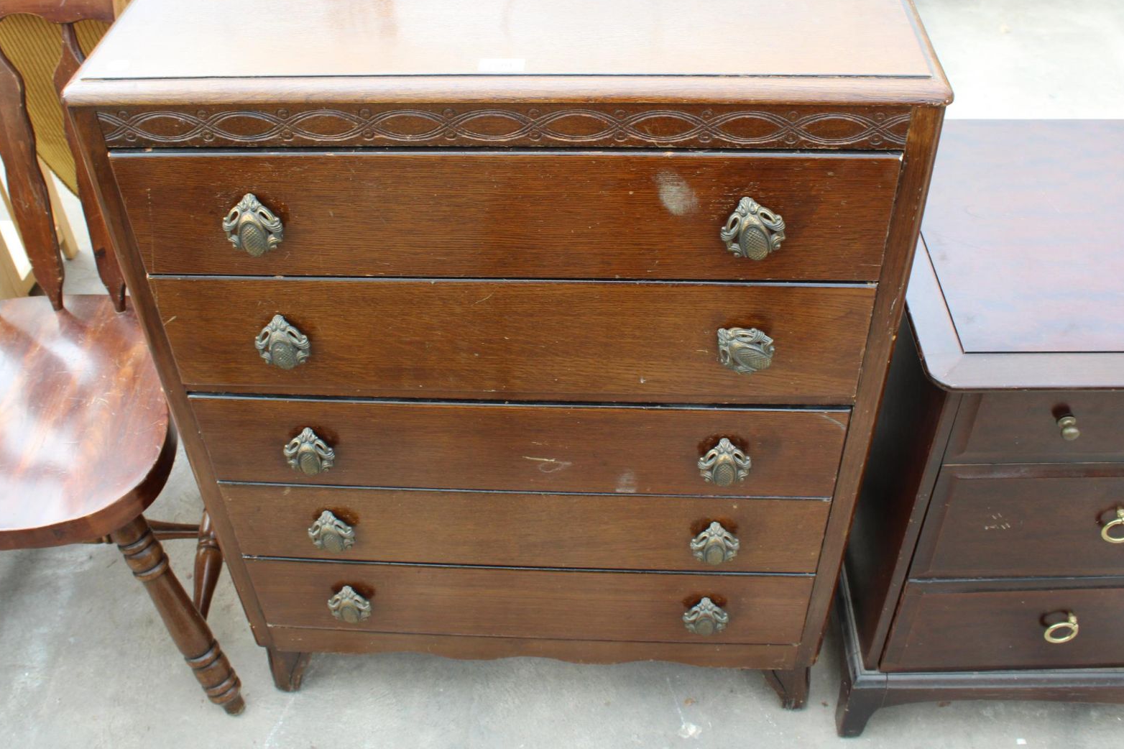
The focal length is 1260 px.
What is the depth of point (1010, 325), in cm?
126.1
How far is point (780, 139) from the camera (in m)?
1.055
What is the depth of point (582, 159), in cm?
108.1
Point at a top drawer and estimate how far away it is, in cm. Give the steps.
Position in the image: (510, 213)
Edges: (129, 207), (885, 218)
Size in pixels = √((885 - 129)² + (218 - 207)²) = 756 px
True size ≈ 67.0 cm
Distance from the camera = focal length · true size / size in pixels = 1260 · 67.0 / 756 = 111.7 cm
